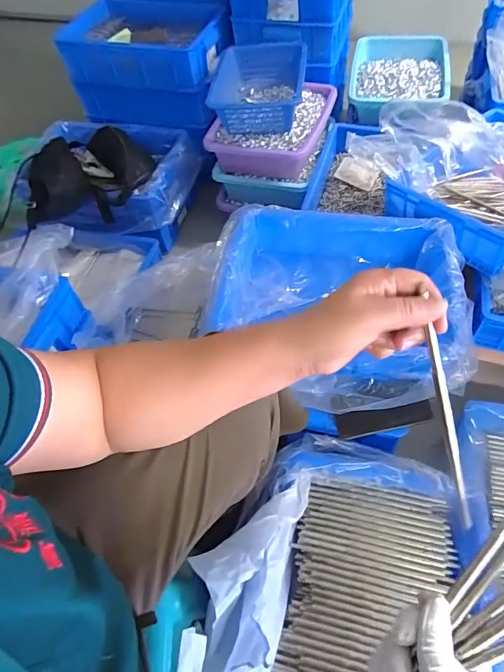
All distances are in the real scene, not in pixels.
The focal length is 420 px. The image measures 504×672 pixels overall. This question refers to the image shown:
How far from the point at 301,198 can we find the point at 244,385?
853mm

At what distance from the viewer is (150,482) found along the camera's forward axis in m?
0.419

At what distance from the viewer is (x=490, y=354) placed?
848mm

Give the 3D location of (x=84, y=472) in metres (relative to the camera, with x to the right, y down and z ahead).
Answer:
(-0.152, 0.125, 0.412)

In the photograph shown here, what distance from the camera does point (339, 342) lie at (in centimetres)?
31.6

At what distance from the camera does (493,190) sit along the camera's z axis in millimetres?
907

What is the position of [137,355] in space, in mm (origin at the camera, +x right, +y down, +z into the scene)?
(-99, 15, 388)

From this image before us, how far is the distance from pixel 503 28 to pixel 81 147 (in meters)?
1.229

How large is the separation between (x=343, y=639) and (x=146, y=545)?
0.338m

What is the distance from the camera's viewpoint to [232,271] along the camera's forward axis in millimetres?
771

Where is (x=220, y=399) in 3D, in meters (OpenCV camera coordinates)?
(-0.025, 0.053, 0.371)

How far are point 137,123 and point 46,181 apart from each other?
0.395 meters

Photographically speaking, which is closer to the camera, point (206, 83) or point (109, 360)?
point (109, 360)

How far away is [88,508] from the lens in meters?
0.417

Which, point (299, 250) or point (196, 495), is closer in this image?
point (196, 495)

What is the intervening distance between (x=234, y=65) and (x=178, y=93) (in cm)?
17.9

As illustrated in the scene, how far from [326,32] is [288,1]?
0.124 metres

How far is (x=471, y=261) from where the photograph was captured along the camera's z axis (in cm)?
81.0

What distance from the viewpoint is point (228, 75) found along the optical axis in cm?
117.1

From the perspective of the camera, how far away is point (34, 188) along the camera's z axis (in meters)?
1.092

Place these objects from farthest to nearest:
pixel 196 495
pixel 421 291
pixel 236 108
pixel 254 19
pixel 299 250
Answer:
1. pixel 254 19
2. pixel 236 108
3. pixel 299 250
4. pixel 196 495
5. pixel 421 291

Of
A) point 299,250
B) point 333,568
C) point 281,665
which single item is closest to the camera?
point 281,665

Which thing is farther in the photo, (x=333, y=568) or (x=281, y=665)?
(x=333, y=568)
